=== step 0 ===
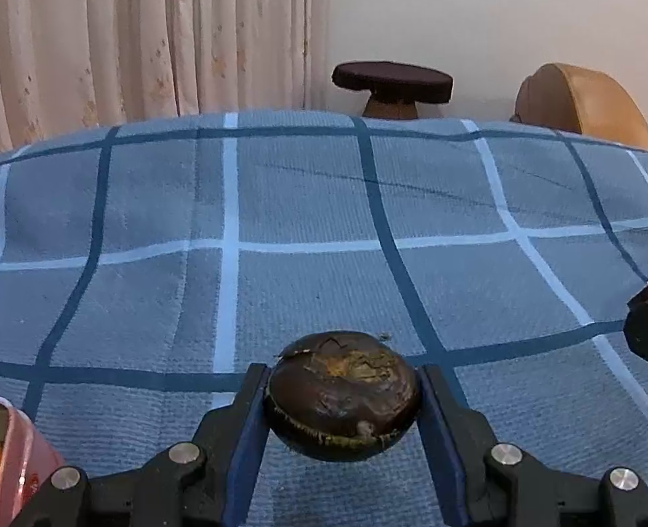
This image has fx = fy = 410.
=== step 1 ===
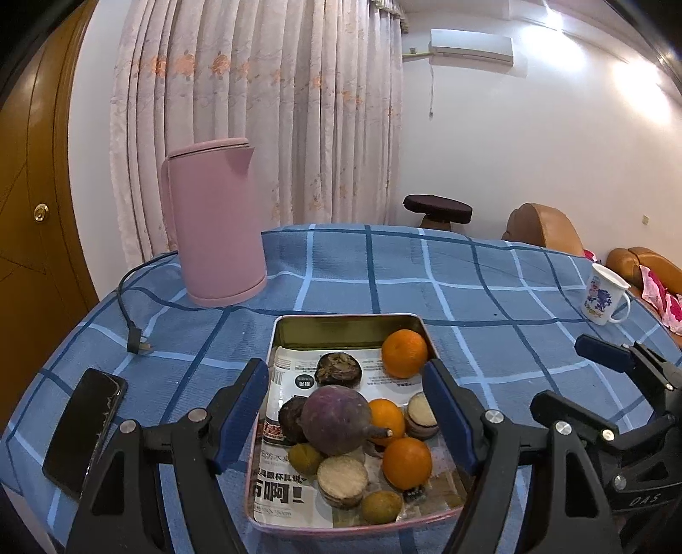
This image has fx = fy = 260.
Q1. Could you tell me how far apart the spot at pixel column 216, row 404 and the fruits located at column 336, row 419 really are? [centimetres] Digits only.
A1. 8.5

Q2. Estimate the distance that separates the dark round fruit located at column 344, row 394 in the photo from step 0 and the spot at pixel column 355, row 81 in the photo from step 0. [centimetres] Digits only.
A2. 199.4

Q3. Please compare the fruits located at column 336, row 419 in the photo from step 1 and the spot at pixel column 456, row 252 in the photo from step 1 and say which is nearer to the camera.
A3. fruits located at column 336, row 419 in the photo from step 1

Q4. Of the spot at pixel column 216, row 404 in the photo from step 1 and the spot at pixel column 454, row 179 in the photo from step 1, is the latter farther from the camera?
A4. yes

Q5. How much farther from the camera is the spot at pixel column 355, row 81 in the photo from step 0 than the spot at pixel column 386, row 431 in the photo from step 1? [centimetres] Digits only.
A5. 171.7

